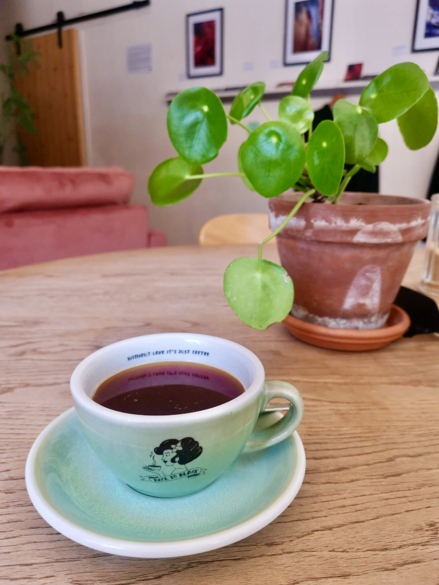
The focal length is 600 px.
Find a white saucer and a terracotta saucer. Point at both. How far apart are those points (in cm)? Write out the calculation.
White saucer: pixel (147, 516), depth ≈ 30.6 cm
Terracotta saucer: pixel (350, 335), depth ≈ 47.6 cm
Difference across the image ≈ 16.3 cm
Depth difference = 47.6 - 30.6 = 17.0 cm
Straight-line distance = √(difference across the image² + depth difference²) = √(16.3² + 17.0²) = 23.6 cm
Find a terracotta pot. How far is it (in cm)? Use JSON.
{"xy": [348, 254], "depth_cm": 46.7}
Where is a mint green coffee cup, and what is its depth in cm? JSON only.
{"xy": [179, 432], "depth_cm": 29.5}
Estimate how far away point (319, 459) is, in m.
0.354
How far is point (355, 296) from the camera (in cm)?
48.3
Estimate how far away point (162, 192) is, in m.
0.490
